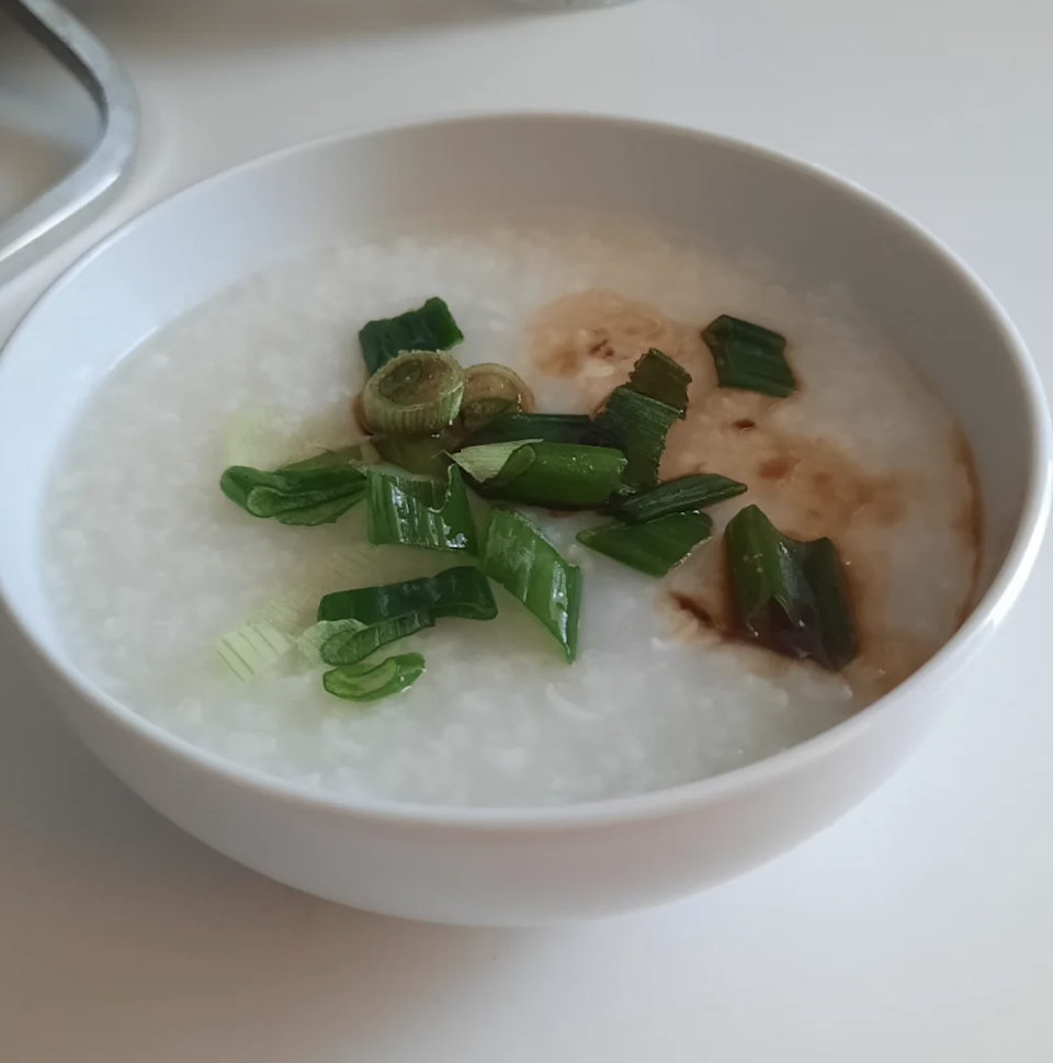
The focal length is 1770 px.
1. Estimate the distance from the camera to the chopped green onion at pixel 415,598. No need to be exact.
Approximately 0.25 metres.
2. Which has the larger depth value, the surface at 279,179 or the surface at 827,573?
The surface at 279,179.
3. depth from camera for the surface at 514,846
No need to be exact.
Approximately 0.21 metres.
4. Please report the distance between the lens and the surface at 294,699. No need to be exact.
Approximately 0.25 metres.
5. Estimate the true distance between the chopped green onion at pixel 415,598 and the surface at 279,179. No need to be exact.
Approximately 0.10 metres.
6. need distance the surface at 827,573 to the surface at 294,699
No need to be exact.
Approximately 0.08 metres.
